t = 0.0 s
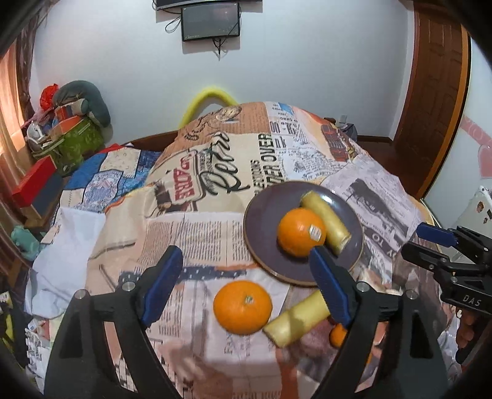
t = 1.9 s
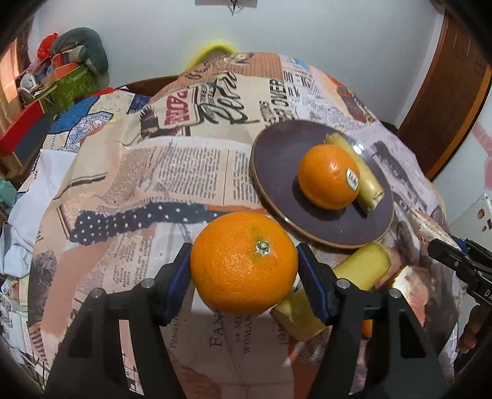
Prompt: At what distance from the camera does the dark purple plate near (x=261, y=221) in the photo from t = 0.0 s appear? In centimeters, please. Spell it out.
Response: twenty-nine centimetres

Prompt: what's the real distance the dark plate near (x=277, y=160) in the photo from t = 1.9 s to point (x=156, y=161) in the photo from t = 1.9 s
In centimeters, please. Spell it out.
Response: fourteen centimetres

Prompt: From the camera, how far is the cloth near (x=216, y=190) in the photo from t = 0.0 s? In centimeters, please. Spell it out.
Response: thirty-six centimetres

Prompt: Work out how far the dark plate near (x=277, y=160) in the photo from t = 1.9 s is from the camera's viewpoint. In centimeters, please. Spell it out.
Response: twenty-one centimetres

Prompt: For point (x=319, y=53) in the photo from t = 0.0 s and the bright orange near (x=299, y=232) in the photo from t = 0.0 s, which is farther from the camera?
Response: point (x=319, y=53) in the photo from t = 0.0 s

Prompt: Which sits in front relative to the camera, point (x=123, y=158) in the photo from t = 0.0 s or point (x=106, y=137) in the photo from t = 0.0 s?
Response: point (x=123, y=158) in the photo from t = 0.0 s

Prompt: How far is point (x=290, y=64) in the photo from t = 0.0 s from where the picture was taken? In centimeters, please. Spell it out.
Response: one hundred nineteen centimetres

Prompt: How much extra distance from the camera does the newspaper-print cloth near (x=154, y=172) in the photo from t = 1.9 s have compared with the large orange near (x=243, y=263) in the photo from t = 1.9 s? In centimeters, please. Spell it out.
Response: ten centimetres

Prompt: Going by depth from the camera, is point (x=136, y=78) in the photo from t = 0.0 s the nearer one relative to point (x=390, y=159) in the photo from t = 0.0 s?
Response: yep

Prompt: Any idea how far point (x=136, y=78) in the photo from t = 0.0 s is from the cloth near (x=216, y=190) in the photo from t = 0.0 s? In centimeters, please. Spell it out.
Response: one hundred thirty-six centimetres

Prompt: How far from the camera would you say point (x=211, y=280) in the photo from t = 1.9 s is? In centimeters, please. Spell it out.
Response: eight centimetres

